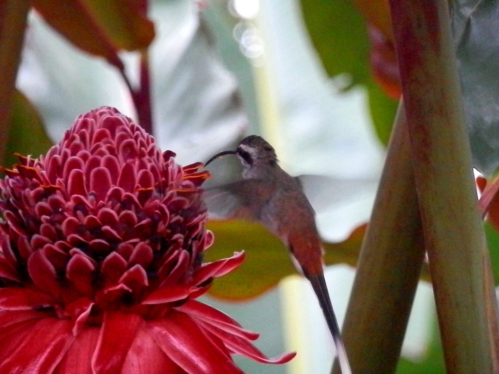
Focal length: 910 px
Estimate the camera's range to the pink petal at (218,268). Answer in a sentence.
I'd estimate 42.5 centimeters.

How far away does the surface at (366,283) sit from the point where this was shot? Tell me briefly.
Looks like 44.3 centimeters.

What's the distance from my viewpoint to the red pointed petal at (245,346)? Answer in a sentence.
I'd say 41.2 centimeters.

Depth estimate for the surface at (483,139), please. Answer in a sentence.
Its depth is about 49.9 centimeters.

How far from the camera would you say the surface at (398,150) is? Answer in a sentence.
I'd estimate 44.5 centimeters.

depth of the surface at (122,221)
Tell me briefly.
Estimated at 41.4 centimeters.

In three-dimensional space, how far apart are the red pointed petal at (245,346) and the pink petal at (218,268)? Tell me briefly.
Best guess: 3.9 centimeters.

